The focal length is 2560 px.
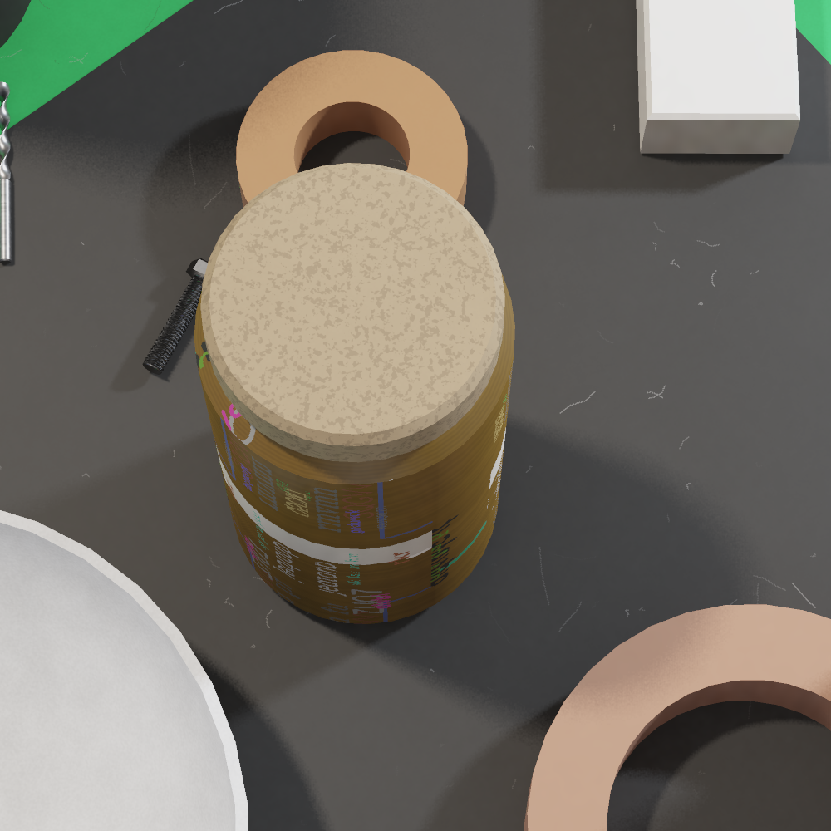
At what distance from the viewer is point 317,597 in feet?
2.152

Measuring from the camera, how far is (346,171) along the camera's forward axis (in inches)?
22.13

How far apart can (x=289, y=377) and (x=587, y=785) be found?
15.6 centimetres

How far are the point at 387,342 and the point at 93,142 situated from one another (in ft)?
0.679

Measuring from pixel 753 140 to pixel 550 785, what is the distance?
0.195 meters

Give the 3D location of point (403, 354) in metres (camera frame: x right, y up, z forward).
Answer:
(-0.003, 0.013, 0.548)

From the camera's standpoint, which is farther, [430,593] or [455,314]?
[430,593]

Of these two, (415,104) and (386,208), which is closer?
(386,208)

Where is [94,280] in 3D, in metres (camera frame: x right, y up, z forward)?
(-0.089, 0.038, 0.713)

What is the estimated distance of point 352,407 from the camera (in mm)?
544

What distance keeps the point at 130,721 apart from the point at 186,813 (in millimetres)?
29

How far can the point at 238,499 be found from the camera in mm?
623

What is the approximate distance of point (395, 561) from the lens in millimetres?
622

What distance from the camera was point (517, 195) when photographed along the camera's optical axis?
722 mm

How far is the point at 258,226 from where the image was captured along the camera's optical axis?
55.8 cm

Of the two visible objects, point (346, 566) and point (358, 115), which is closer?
point (346, 566)

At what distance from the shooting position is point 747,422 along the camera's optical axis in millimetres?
700
